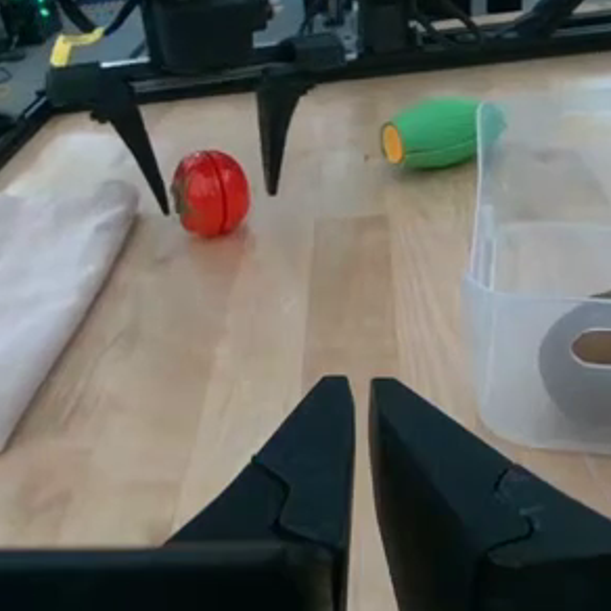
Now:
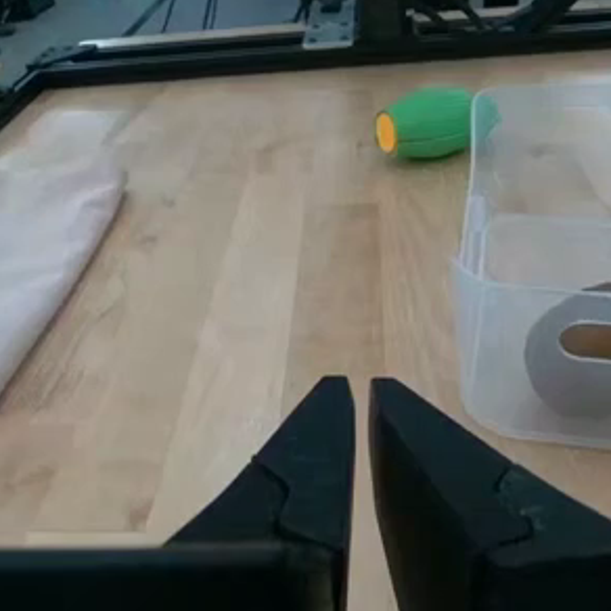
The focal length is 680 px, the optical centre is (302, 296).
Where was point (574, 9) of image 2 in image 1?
[577, 12]
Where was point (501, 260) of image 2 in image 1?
[512, 268]
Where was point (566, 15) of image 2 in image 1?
[569, 19]
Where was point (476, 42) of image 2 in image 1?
[479, 50]
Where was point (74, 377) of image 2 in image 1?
[91, 400]
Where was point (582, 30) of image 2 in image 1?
[586, 33]
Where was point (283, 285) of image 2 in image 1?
[295, 301]
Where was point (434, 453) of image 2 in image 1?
on the gripper
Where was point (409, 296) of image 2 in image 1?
[421, 307]
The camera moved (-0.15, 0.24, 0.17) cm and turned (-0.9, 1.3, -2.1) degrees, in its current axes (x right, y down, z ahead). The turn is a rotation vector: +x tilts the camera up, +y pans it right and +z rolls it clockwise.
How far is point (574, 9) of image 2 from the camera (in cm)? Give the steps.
Match in image 1: (577, 12)
Lens distortion: small
With the camera's turn undone = (577, 12) rotated by (0.9, -1.3, 2.1) degrees = (571, 12)
Shift in x = 571 - 574 = -3 px, too small to triangulate
Depth by eye ≈ 69.0 cm
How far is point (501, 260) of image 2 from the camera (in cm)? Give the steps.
Match in image 1: (512, 268)
Lens distortion: small
With the camera's turn undone = (512, 268) rotated by (0.9, -1.3, 2.1) degrees = (496, 265)
Shift in x = 496 - 501 = -5 px, too small to triangulate
Depth by eye ≈ 37.9 cm
